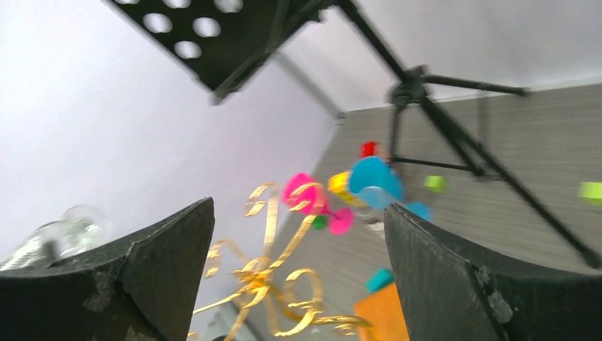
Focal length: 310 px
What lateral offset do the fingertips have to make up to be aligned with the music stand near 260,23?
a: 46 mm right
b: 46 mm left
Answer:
b
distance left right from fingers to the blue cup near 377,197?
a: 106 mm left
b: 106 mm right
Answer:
b
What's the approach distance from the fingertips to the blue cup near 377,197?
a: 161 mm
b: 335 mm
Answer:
a
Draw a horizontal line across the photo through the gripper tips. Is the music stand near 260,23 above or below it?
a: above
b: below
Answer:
a
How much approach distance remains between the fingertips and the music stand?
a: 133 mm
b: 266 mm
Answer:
b
